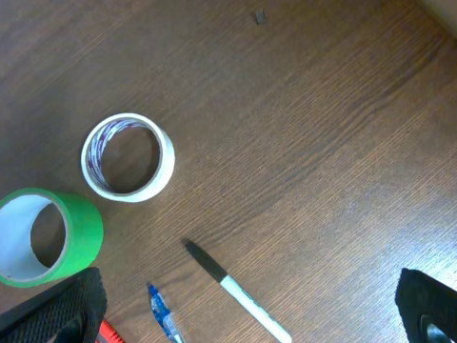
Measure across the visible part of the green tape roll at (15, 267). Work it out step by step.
True size ≈ 8.6 cm
Edge pixels: (30, 189), (52, 279)
Size in pixels = √((52 - 30)² + (279 - 189)²) = 93 px
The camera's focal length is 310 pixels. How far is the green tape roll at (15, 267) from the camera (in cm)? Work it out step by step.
Distance = focal length × true size / size in pixels = 310 × 8.6 / 93 = 28.7 cm
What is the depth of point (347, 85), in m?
0.328
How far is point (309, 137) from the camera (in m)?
0.322
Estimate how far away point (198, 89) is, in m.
0.341
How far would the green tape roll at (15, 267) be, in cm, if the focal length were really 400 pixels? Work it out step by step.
Distance = focal length × true size / size in pixels = 400 × 8.6 / 93 = 37.0 cm
